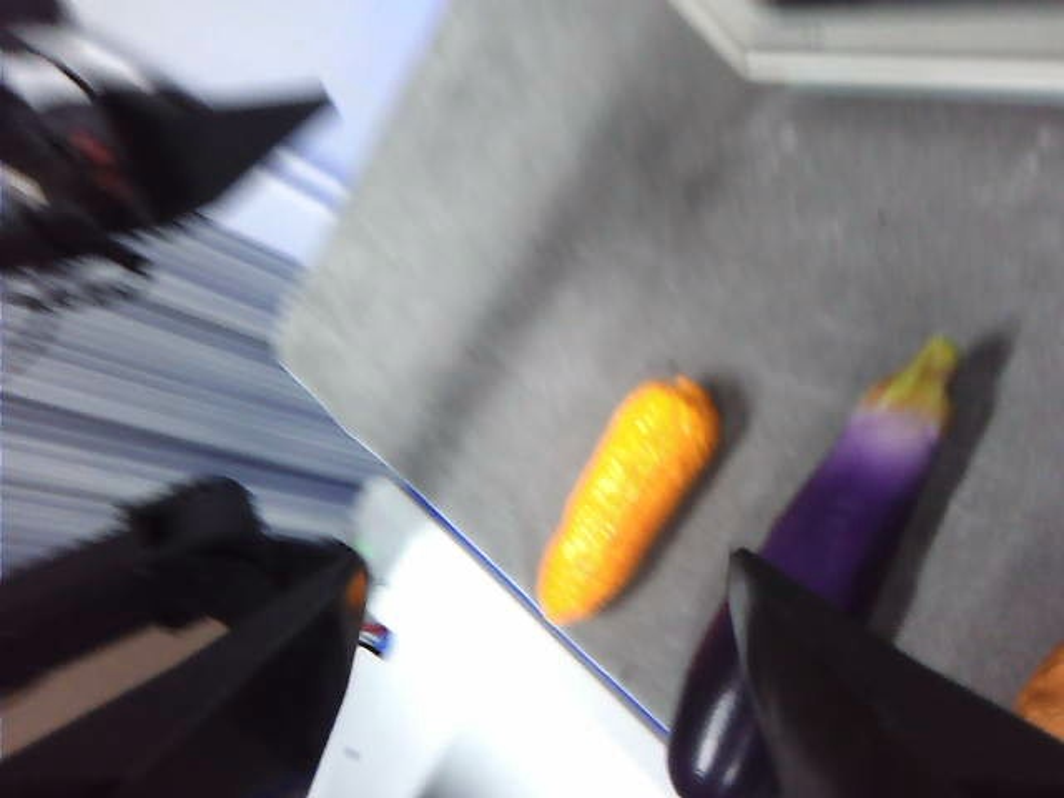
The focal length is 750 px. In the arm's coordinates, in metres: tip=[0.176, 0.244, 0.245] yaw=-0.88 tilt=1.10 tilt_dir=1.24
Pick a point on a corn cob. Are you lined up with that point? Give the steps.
Corn cob: pixel (632, 492)
Going straight down, the gripper lands at: (1004, 697)
Error right in the image ≈ -0.119 m
Error up in the image ≈ 0.095 m
Image right, in the arm's axes = (cos(yaw), sin(yaw)) = (cos(-0.88), sin(-0.88)) = (0.637, -0.771)
Image up, in the arm's axes = (-sin(yaw), cos(yaw)) = (0.771, 0.637)
Move = error right * image right + error up * image up = -0.119 * (0.637, -0.771) + 0.095 * (0.771, 0.637) = (-0.003, 0.152) m
Target = tip + move = (0.176, 0.244) + (-0.003, 0.152) = (0.173, 0.396) m
Distance to move = sqrt((-0.003)^2 + 0.152^2) = 0.152 m
Lined up (within 0.02 m)? 0.152 >= 0.02, so no
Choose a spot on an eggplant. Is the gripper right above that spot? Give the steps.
Eggplant: pixel (840, 507)
Going straight down, the gripper lands at: (1004, 697)
Error right in the image ≈ -0.025 m
Error up in the image ≈ 0.064 m
Image right, in the arm's axes = (cos(yaw), sin(yaw)) = (cos(-0.88), sin(-0.88)) = (0.637, -0.771)
Image up, in the arm's axes = (-sin(yaw), cos(yaw)) = (0.771, 0.637)
Move = error right * image right + error up * image up = -0.025 * (0.637, -0.771) + 0.064 * (0.771, 0.637) = (0.033, 0.060) m
Target = tip + move = (0.176, 0.244) + (0.033, 0.060) = (0.209, 0.304) m
Distance to move = sqrt(0.033^2 + 0.060^2) = 0.068 m
Lined up (within 0.02 m)? 0.068 >= 0.02, so no
